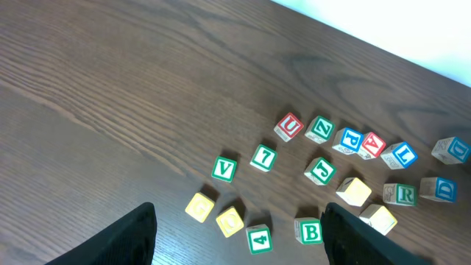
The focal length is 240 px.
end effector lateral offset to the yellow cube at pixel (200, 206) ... left: 5.0 centimetres
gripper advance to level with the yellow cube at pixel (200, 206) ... 18.0 centimetres
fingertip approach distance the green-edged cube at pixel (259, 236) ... 15.8 centimetres
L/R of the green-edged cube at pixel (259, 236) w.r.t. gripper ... right
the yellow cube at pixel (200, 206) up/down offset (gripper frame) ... down: 16.4 centimetres
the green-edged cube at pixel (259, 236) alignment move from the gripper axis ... right: 3.1 centimetres, then down: 19.7 centimetres
